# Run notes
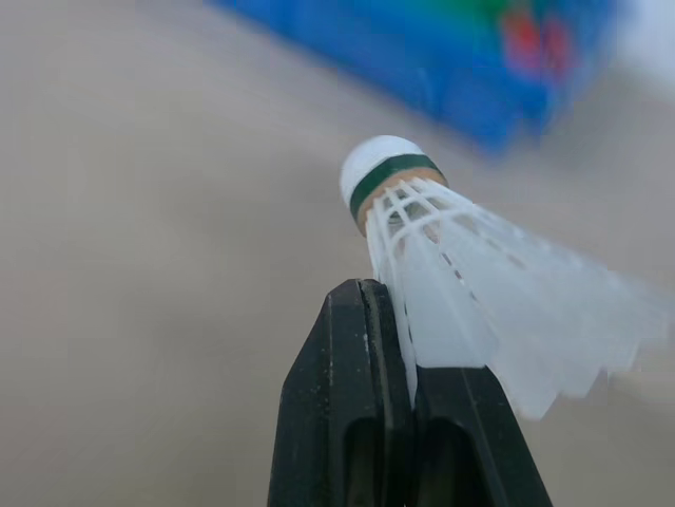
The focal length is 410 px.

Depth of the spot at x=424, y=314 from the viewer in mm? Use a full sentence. The distance between the lens and the spot at x=424, y=314 is 68mm.
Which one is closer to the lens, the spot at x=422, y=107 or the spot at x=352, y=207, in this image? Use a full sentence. In this photo, of the spot at x=422, y=107 and the spot at x=352, y=207, the one closer to the camera is the spot at x=352, y=207.
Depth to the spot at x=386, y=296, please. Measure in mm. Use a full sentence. Seen from the camera, the spot at x=386, y=296 lies at a depth of 74mm.
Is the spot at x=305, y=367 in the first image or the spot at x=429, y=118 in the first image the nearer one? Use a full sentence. Depth-wise, of the spot at x=305, y=367 in the first image and the spot at x=429, y=118 in the first image, the nearer is the spot at x=305, y=367 in the first image.
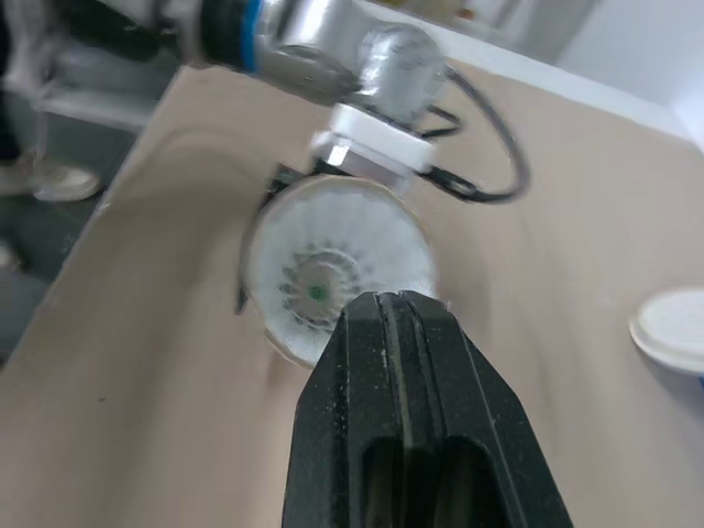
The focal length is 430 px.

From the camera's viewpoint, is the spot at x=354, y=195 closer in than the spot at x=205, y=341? Yes.
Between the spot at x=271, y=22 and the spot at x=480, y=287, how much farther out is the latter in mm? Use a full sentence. Behind the spot at x=271, y=22, at a greater camera distance, sits the spot at x=480, y=287, by 122mm.
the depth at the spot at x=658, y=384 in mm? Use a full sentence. The depth of the spot at x=658, y=384 is 359mm.
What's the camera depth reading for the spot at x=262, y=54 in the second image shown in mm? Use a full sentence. In camera coordinates, the spot at x=262, y=54 in the second image shown has a depth of 255mm.
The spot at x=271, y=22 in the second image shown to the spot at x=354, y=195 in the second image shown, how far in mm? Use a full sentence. The spot at x=271, y=22 in the second image shown and the spot at x=354, y=195 in the second image shown are 139mm apart.
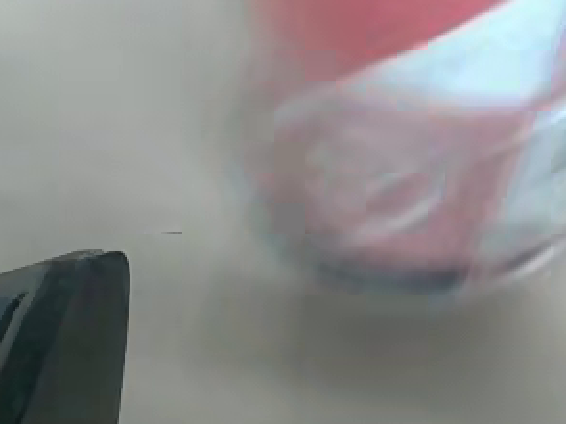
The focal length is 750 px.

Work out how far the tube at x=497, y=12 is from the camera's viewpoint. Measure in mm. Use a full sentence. Relative to the camera, the tube at x=497, y=12 sits at a depth of 84mm.
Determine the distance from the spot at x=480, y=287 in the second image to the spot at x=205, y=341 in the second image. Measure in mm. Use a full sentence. A string stretched from the spot at x=480, y=287 in the second image to the spot at x=205, y=341 in the second image would measure 227mm.
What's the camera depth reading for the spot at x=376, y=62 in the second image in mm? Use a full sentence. Looking through the camera, the spot at x=376, y=62 in the second image is about 248mm away.
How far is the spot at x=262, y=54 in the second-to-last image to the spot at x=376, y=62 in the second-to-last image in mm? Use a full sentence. A string stretched from the spot at x=262, y=54 in the second-to-last image to the spot at x=376, y=62 in the second-to-last image would measure 69mm.
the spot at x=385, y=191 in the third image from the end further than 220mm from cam No.
